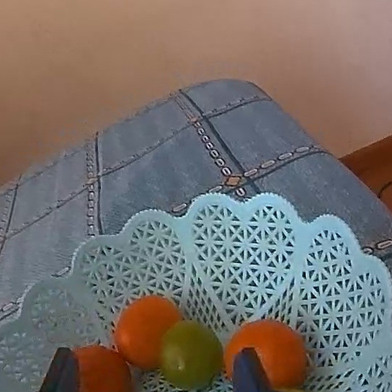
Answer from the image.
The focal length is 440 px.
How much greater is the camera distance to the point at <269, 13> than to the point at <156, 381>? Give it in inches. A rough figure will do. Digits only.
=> 36
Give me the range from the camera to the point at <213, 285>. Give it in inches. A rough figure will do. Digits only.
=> 10
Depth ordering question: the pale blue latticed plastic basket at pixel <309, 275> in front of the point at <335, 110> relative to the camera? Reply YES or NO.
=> YES.
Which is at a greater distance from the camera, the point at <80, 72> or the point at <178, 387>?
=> point at <80, 72>
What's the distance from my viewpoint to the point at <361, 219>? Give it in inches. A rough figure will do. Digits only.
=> 11
